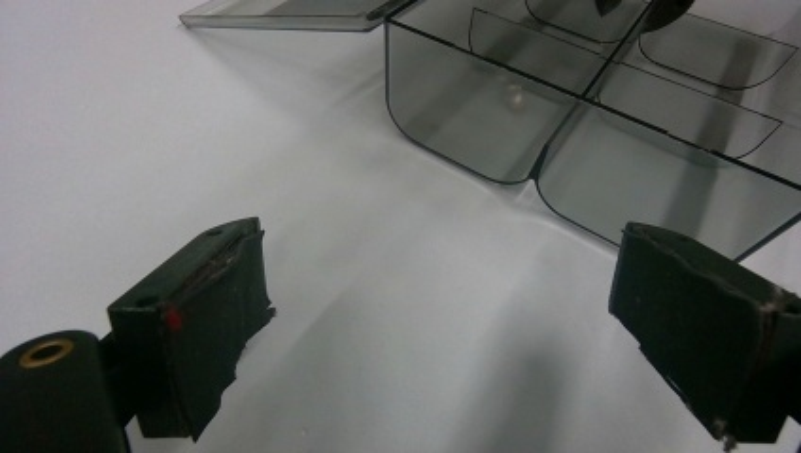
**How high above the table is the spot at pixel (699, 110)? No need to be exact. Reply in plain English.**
It's 0 millimetres up.

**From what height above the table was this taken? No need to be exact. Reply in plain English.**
It's 110 millimetres up.

